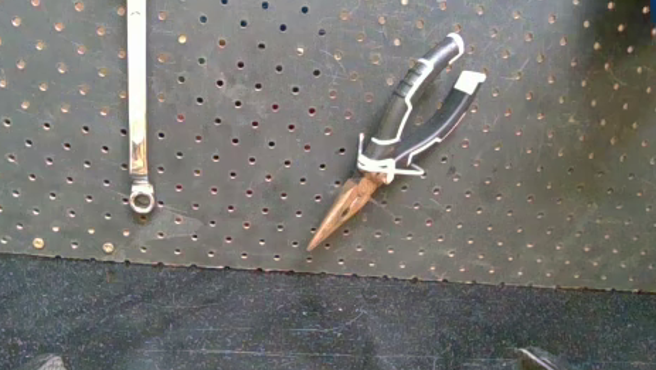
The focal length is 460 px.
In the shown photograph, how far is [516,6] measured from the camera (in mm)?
327

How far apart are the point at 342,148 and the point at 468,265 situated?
6.11 inches

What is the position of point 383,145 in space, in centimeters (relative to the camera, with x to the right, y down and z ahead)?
(3.8, -2.8, 33.3)

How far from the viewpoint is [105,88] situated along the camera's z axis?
30.1 cm

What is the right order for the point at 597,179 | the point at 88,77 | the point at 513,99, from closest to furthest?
1. the point at 88,77
2. the point at 513,99
3. the point at 597,179

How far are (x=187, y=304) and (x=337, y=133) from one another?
166mm

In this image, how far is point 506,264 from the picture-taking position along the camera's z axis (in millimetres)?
405

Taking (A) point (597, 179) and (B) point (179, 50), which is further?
(A) point (597, 179)

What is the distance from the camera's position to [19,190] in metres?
0.32

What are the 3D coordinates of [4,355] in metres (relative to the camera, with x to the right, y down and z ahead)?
(-0.198, 0.104, 0.255)

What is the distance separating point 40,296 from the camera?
0.988 feet

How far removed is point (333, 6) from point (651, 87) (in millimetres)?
242

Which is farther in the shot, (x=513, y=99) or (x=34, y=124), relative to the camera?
(x=513, y=99)

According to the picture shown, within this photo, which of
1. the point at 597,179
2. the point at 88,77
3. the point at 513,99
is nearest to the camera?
the point at 88,77

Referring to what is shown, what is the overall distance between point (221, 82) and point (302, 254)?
15.0 centimetres

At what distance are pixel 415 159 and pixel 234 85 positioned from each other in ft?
0.48

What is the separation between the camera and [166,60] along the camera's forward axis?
0.989 ft

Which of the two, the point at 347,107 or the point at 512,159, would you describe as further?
the point at 512,159

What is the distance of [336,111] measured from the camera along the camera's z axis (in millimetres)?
333

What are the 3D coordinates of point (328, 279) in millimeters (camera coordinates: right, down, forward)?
(-1, 79, 379)

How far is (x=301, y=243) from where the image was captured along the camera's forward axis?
14.57 inches

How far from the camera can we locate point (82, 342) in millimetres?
275

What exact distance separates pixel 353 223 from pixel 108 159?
0.19 meters
